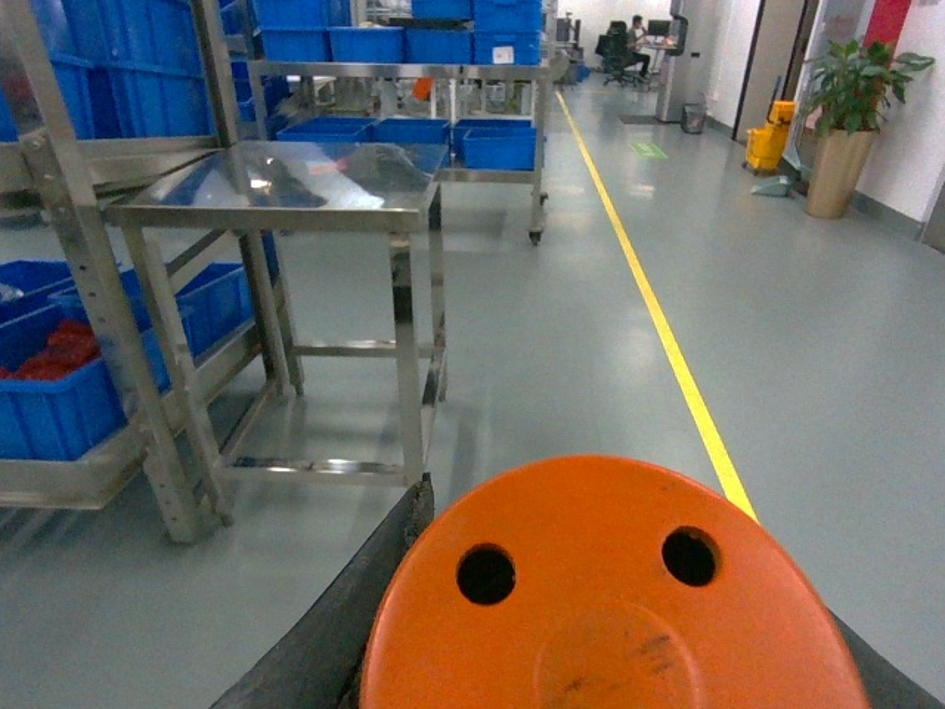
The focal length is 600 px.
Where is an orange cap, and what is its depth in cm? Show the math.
Pixel: (613, 598)
Opposite edges: (392, 581), (809, 581)
Size in the image = 809 - 392 = 417 px
Actual size ≈ 5.3 cm
Depth = focal length * actual size / size in the image = 600 * 5.3 / 417 = 7.6 cm
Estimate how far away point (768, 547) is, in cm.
7.3
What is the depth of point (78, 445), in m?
1.10
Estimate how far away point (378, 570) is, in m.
0.08
